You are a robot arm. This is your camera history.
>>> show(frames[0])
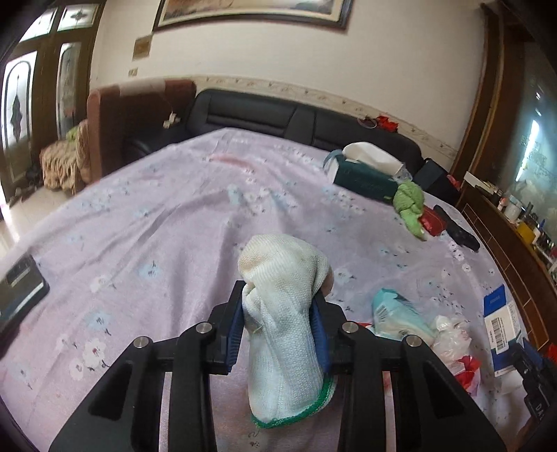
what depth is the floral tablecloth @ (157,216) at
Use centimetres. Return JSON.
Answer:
{"answer_cm": 23.6}
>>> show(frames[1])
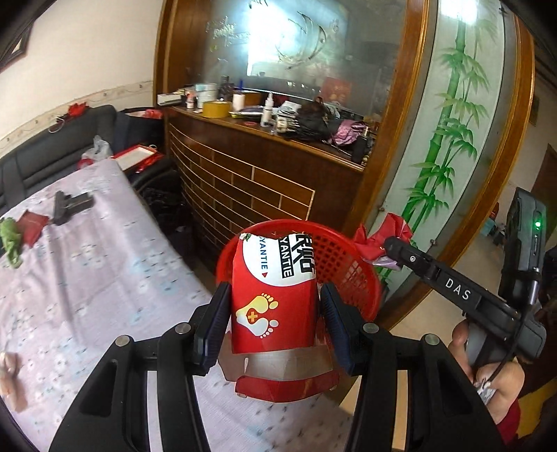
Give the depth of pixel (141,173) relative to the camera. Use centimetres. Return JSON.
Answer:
{"answer_cm": 88.6}
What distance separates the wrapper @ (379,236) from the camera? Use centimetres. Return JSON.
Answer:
{"answer_cm": 19.3}
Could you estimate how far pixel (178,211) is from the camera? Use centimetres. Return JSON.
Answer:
{"answer_cm": 96.4}
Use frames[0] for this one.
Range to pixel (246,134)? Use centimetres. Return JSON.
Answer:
{"answer_cm": 60.2}
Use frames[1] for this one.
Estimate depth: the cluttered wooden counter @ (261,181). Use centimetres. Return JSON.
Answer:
{"answer_cm": 64.1}
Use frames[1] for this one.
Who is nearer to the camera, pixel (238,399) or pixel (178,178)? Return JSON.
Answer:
{"answer": "pixel (238,399)"}
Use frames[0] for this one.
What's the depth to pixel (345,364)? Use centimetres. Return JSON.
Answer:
{"answer_cm": 6.1}
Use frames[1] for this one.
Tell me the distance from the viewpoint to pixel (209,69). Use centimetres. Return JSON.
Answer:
{"answer_cm": 81.7}
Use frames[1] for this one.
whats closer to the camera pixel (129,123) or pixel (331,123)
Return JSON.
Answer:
{"answer": "pixel (331,123)"}
